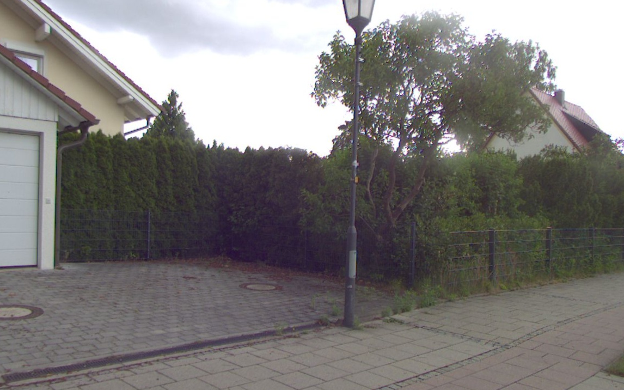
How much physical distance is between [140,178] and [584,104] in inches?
1551

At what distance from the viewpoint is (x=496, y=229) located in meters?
11.7

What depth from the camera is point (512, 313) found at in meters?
7.81

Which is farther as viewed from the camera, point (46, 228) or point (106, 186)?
point (106, 186)

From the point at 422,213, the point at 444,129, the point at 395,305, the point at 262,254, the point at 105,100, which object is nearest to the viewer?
the point at 395,305

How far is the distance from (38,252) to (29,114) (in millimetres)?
2275

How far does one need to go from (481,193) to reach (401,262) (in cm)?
313

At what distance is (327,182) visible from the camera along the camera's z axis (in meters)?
9.86

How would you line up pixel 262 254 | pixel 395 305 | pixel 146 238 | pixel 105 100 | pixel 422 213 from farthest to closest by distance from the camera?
1. pixel 105 100
2. pixel 262 254
3. pixel 146 238
4. pixel 422 213
5. pixel 395 305

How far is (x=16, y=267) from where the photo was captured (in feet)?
28.1

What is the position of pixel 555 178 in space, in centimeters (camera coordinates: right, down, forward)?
(617, -38, 1470)

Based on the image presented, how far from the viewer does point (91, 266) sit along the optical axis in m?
9.51

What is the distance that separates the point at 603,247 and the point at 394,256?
6643mm

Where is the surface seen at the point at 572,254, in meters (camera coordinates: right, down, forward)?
(5.75, 1.28, 12.77)

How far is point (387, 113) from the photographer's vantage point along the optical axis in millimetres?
7944

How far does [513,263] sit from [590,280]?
2139 mm

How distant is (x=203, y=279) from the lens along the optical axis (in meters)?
9.23

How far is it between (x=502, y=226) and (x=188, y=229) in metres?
6.94

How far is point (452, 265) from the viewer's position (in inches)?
364

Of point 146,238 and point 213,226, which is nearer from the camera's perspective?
point 146,238

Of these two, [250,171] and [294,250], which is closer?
[294,250]

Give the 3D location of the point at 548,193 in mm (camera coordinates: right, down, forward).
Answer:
(6028, -32, 14793)

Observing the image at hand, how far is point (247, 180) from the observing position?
12827 mm
